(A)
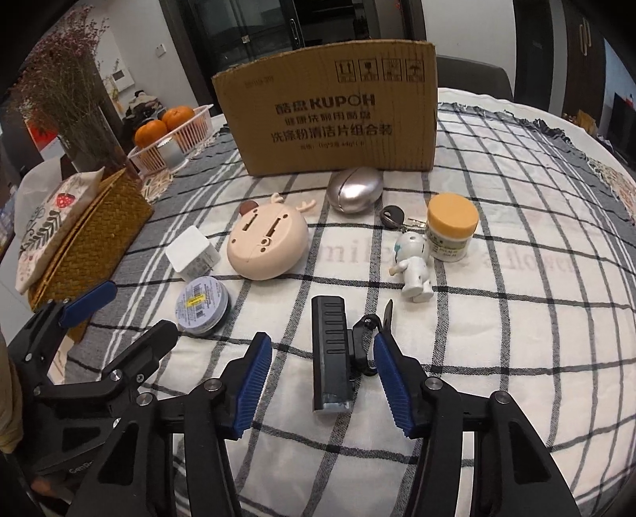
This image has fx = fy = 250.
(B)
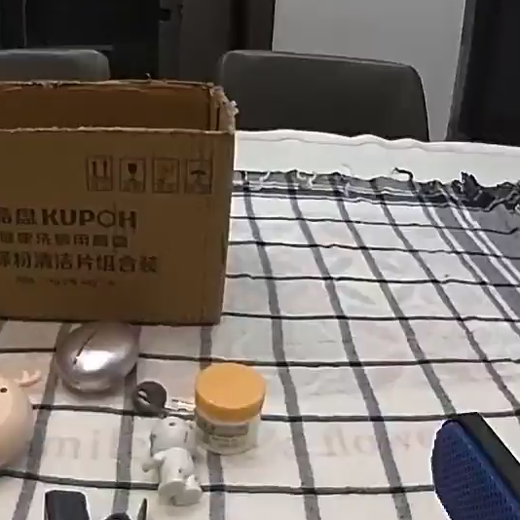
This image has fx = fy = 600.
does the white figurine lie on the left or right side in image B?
left

